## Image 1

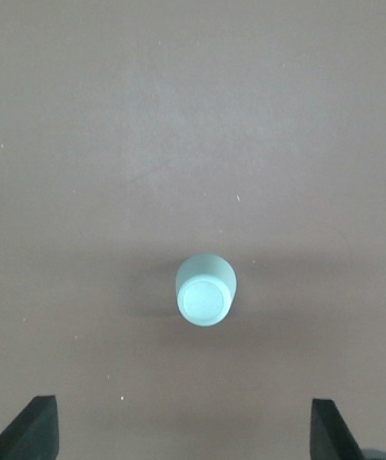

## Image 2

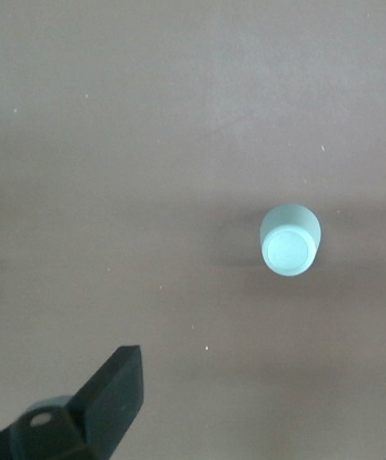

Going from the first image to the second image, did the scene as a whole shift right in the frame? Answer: Yes
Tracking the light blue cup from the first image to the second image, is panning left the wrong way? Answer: Yes
